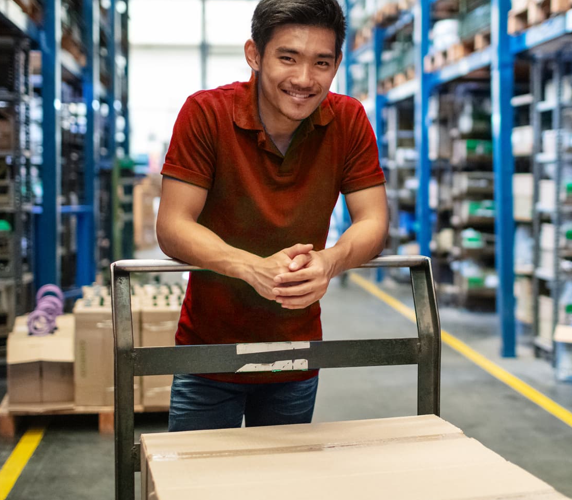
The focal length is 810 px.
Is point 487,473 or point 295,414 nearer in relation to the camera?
point 487,473

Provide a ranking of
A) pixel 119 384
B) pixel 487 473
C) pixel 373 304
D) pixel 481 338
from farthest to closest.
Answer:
pixel 373 304 → pixel 481 338 → pixel 119 384 → pixel 487 473

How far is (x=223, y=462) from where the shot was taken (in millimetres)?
1764

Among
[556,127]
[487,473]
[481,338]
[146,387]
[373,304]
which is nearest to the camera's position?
[487,473]

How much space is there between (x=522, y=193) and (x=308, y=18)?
6373 mm

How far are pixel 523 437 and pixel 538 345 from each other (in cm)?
246

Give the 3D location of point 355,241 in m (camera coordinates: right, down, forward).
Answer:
(0.19, -0.02, 2.15)

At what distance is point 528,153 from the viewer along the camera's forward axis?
7.89 m

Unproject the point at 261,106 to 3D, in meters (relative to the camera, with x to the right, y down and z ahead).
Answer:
(-0.07, -0.39, 2.19)

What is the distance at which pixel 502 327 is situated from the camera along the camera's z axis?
749 centimetres

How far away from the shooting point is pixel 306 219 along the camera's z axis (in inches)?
86.3

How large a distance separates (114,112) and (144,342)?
28.9 feet

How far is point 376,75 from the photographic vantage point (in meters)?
13.0

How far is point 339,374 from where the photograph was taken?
6987 mm

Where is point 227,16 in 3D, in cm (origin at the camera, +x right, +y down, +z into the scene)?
(-177, -708, 2439)

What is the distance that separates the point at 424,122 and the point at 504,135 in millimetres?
2588

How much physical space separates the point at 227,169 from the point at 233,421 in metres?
0.74

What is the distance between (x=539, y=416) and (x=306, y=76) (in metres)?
4.37

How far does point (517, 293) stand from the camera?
8.33 m

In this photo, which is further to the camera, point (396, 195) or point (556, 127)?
point (396, 195)

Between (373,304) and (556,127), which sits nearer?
(556,127)

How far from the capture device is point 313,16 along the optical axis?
200 centimetres

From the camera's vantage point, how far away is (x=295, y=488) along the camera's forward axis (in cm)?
161
